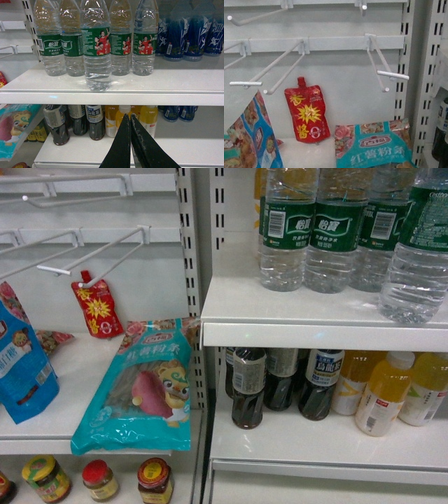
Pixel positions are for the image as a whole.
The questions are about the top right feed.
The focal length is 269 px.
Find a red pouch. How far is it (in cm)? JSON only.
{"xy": [308, 112], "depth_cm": 69.0}
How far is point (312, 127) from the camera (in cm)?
70.1
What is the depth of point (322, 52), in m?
0.63
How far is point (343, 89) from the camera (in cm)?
68.5
